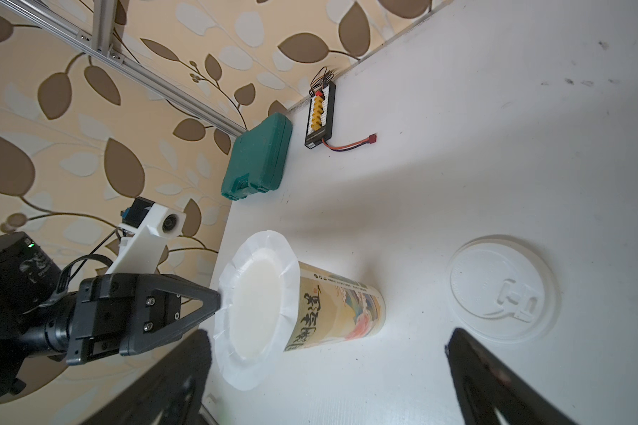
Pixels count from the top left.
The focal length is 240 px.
(1) Would the gripper fingertips be able to reach the round translucent leak-proof paper @ [255, 305] by moving at most 2 inches in a straight line?
A: No
B: Yes
Solution: A
(2) Would the gripper have to move left to line up with the stiff white lid @ [502, 287]?
A: No
B: Yes
Solution: A
(3) fingertips past the stiff white lid @ [502, 287] after moving the gripper 3 inches forward?
A: Yes
B: No
Solution: B
